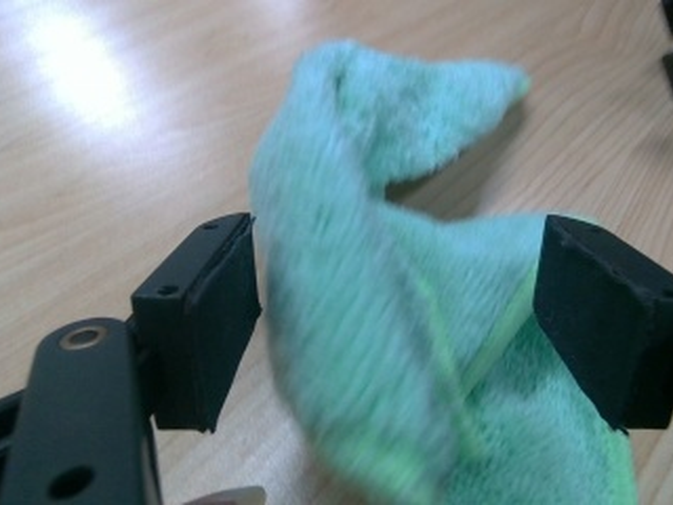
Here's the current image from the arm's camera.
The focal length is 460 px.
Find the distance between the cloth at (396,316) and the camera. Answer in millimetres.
98 mm.
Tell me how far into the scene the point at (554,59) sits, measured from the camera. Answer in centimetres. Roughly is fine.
26 cm.
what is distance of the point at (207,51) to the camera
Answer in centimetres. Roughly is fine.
29 cm.
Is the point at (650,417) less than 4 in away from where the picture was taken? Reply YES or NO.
YES.
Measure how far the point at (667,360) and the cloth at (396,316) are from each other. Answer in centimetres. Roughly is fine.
5 cm.
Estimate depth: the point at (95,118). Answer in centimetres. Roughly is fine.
25 cm.
